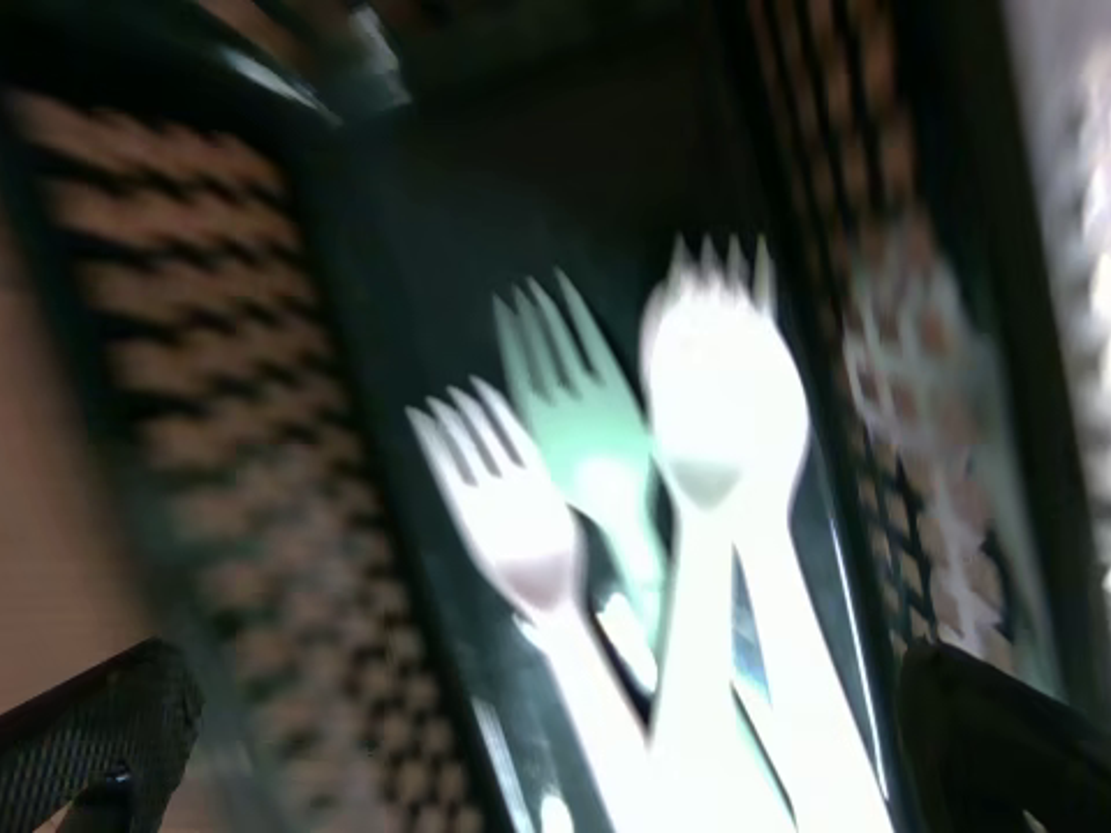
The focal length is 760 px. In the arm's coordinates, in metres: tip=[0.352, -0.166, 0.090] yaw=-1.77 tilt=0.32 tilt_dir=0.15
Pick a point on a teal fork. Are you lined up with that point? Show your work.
Teal fork: pixel (575, 403)
Spot straight below the gripper: (576, 498)
Offset right in the picture ≈ -0.001 m
Offset up in the picture ≈ 0.024 m
Picture right, in the arm's axes = (cos(yaw), sin(yaw)) = (cos(-1.77), sin(-1.77)) = (-0.198, -0.980)
Picture up, in the arm's axes = (-sin(yaw), cos(yaw)) = (0.980, -0.198)
Move = offset right * picture right + offset up * picture up = -0.001 * (-0.198, -0.980) + 0.024 * (0.980, -0.198) = (0.024, -0.004) m
New position = tip + move = (0.352, -0.166) + (0.024, -0.004) = (0.376, -0.170) m
Length of the move = sqrt(0.024^2 + (-0.004)^2) = 0.024 m
Lined up (within 0.02 m)? 0.024 >= 0.02, so no
